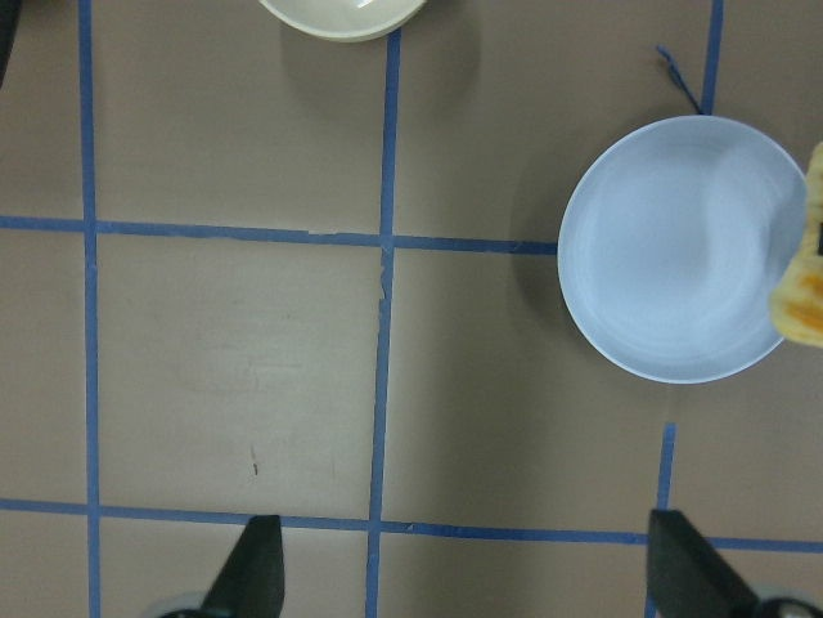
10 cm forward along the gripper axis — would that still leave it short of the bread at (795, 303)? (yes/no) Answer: yes
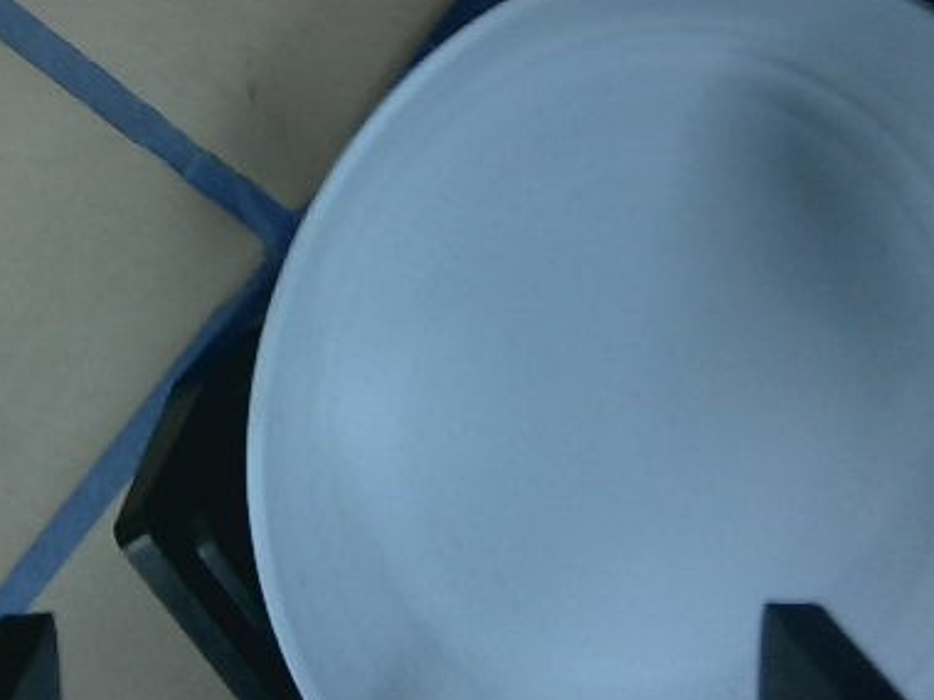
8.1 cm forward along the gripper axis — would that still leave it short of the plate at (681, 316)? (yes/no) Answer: yes
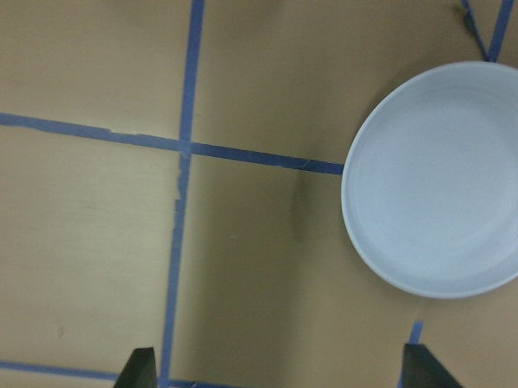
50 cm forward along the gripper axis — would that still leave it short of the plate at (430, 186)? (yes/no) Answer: no
